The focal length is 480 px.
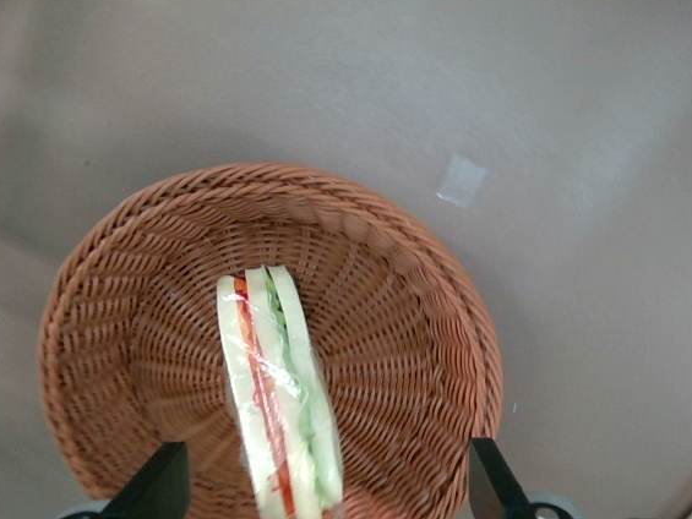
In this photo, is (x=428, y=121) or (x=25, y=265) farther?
(x=25, y=265)

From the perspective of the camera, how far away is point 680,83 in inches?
11.94

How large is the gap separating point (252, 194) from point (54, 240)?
170 mm

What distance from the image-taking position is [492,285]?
1.106 ft

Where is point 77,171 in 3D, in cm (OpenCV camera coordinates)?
(-18.4, -6.0, 33.2)

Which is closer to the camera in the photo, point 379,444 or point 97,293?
point 97,293

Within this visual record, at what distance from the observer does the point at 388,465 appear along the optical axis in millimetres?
352

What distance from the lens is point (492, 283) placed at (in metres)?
0.34

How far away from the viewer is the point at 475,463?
132 millimetres

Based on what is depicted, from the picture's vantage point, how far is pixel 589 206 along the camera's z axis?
322mm

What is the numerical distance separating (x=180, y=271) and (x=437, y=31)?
9.17 inches

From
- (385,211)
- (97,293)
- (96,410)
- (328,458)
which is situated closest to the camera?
(328,458)

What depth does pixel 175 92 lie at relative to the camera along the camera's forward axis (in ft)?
1.04

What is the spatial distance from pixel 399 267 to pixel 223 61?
17.6 centimetres

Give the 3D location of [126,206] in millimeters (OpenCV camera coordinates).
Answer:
(-126, -31, 278)

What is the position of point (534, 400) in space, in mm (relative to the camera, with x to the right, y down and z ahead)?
(144, 108, 354)

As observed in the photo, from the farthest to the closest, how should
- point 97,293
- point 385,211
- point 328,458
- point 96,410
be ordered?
point 96,410 > point 97,293 > point 385,211 > point 328,458

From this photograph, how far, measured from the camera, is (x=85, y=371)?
1.054 feet

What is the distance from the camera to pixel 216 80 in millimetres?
315

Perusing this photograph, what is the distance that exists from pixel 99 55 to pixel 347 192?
0.19 metres

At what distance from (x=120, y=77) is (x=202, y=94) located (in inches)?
2.14

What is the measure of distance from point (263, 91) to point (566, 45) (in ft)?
0.65

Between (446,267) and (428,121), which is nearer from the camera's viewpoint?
(446,267)
